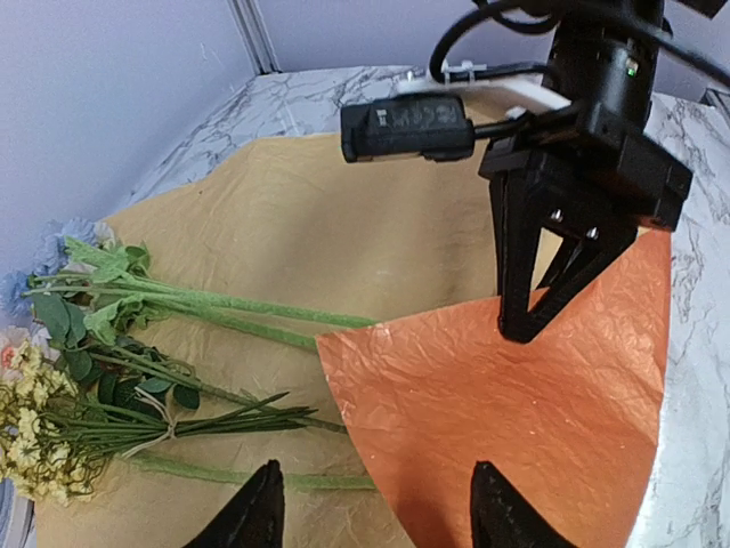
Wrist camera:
(1) How far apart are the jaw tips and the orange paper @ <561, 419>?
Solution: 4.7in
